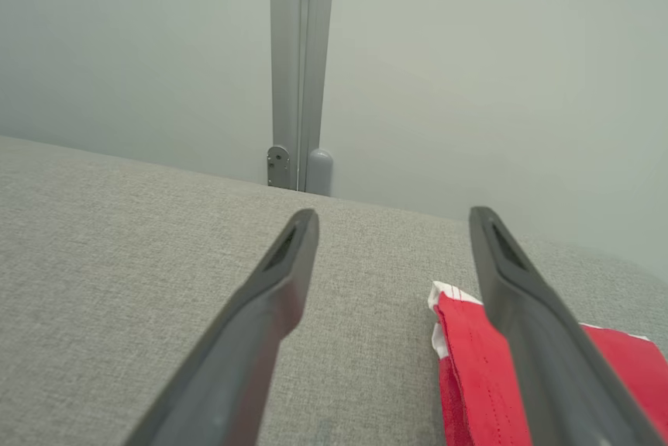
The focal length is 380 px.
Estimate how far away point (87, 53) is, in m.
0.55
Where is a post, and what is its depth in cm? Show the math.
Location: (297, 50)
Opposite edges: (271, 51), (327, 53)
Size in pixels = √((327 − 271)² + (53 − 51)²) = 56 px
True size ≈ 7.7 cm
Depth = focal length × true size ÷ size in pixels = 380 × 7.7 ÷ 56 = 52.2 cm
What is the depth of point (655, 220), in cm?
61.9
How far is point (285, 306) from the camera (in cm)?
8.3
